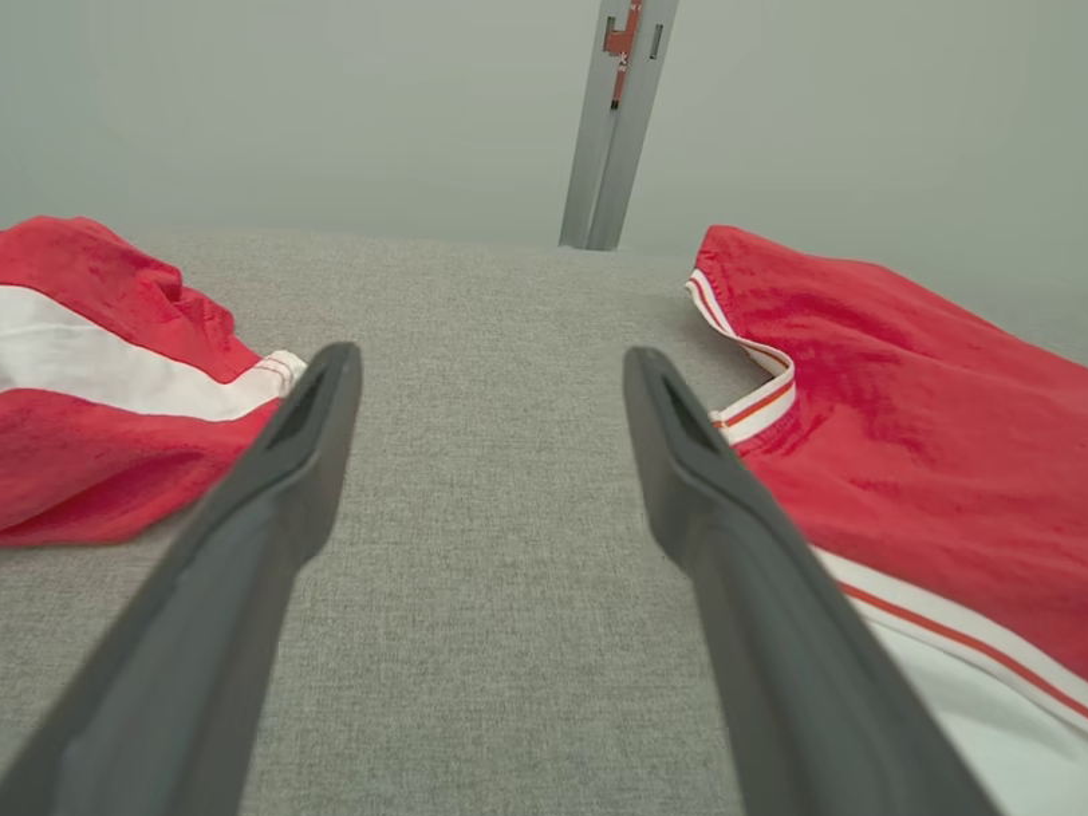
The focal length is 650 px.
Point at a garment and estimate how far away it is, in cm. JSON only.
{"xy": [34, 397], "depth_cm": 19.9}
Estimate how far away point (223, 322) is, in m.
0.328
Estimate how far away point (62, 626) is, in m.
0.199
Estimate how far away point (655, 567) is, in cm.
23.7
